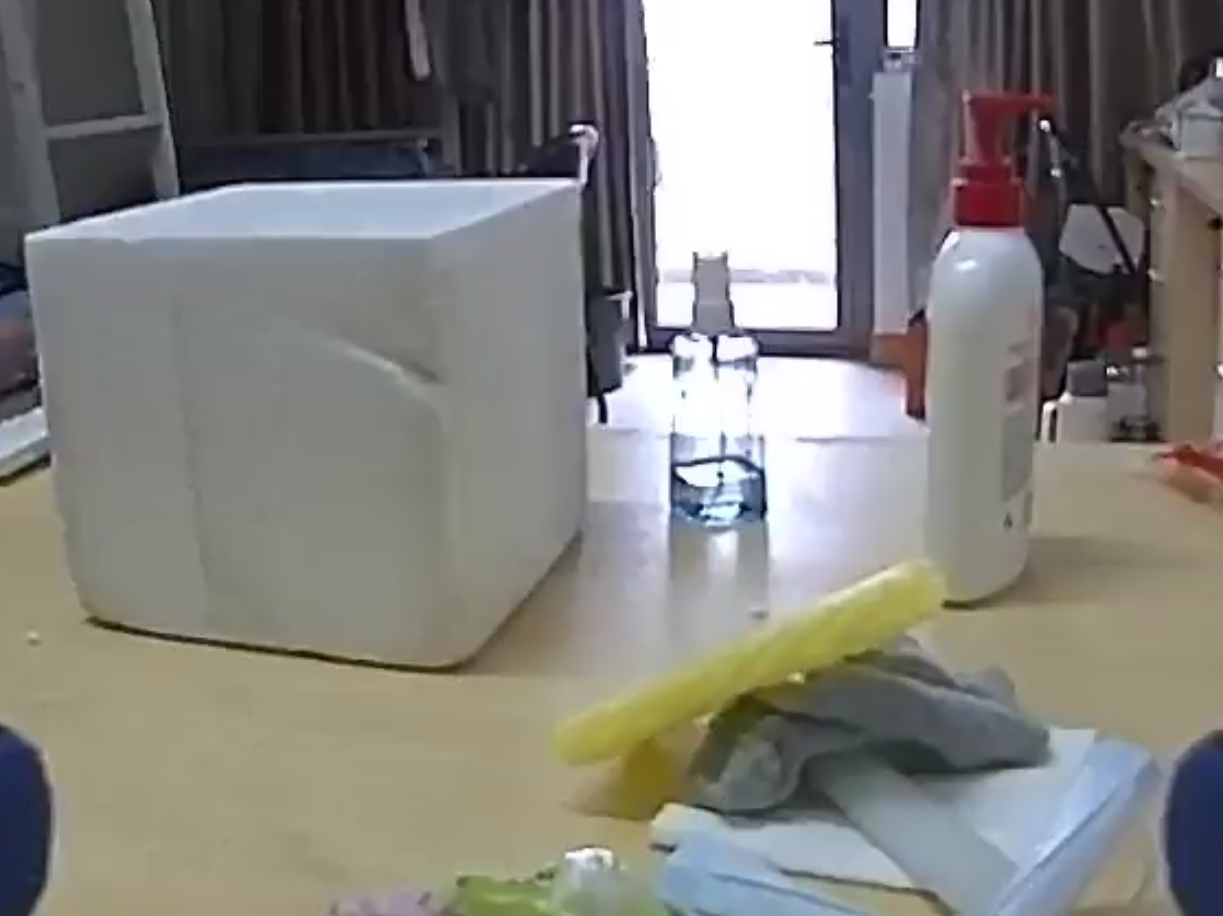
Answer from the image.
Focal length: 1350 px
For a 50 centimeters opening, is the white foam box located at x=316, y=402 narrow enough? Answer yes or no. Yes.
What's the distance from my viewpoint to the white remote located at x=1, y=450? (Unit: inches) Somewhere near 27.9 inches.
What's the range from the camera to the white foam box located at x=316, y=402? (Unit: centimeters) 45.7 centimeters from the camera.
